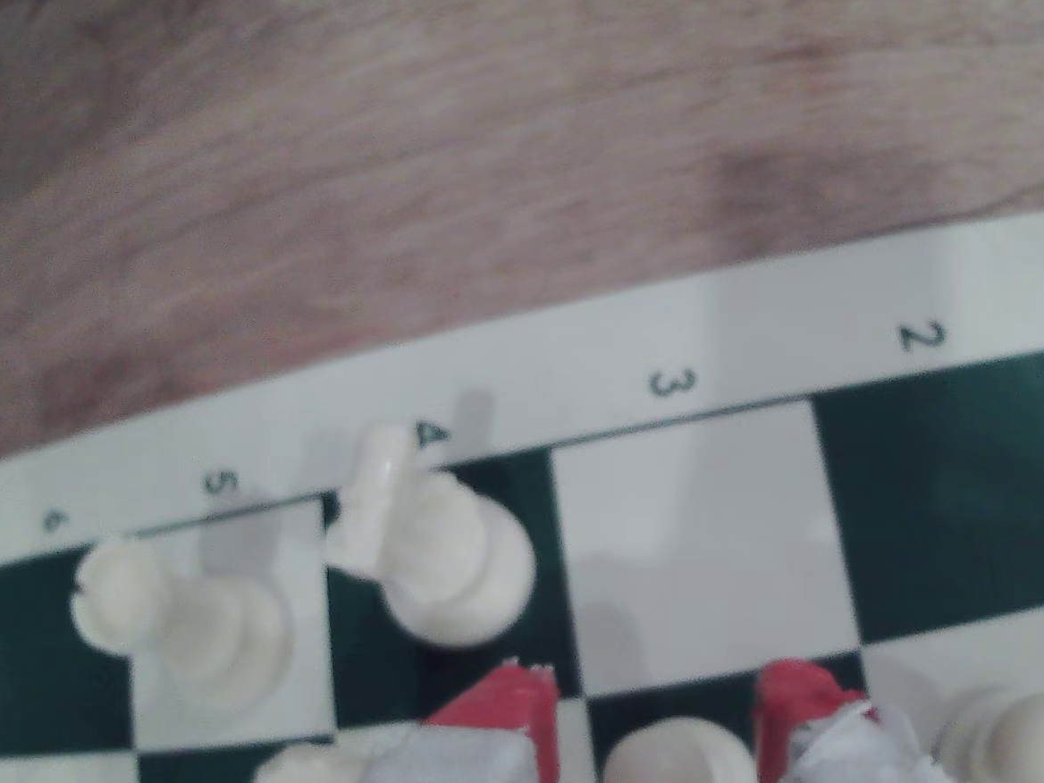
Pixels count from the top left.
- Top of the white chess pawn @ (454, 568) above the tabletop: 3.6 cm
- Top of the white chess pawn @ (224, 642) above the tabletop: 3.3 cm
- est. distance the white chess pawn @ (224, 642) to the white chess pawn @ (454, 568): 3.7 cm
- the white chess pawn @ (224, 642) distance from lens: 14.1 cm
